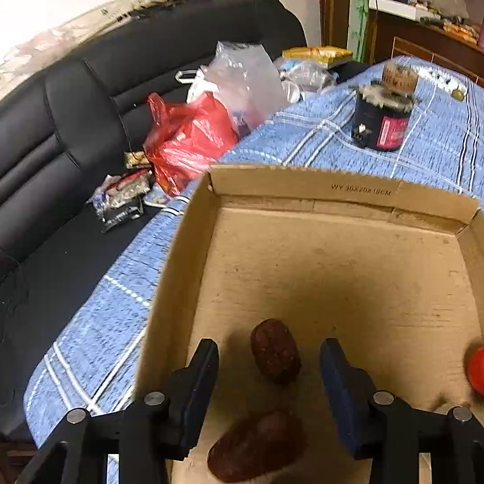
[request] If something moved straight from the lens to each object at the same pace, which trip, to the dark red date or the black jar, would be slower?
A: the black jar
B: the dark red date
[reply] A
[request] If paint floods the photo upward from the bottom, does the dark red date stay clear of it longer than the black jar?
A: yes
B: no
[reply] B
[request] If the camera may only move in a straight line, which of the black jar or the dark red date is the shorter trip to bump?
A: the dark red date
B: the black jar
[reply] A
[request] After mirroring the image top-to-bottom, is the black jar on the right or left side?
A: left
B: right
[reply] B
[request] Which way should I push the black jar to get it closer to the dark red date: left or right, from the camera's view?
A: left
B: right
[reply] A
